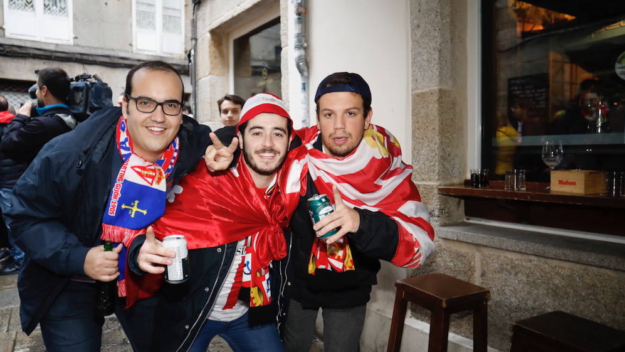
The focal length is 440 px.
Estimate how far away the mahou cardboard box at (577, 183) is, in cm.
245.7
